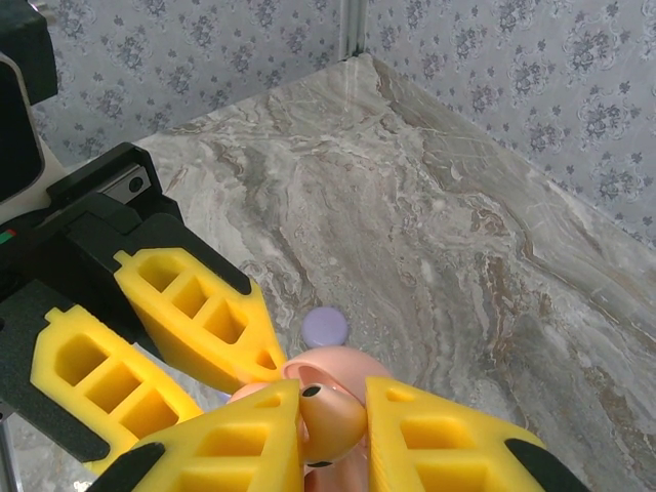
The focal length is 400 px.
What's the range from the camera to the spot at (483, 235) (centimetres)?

About 51.7 cm.

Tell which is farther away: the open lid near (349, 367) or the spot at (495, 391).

The spot at (495, 391) is farther.

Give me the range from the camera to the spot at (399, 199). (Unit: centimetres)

Estimated at 55.2 cm.

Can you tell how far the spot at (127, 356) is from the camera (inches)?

I'd say 4.0 in.

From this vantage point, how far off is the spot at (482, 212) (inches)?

21.2 in.

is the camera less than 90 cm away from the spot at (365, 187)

yes

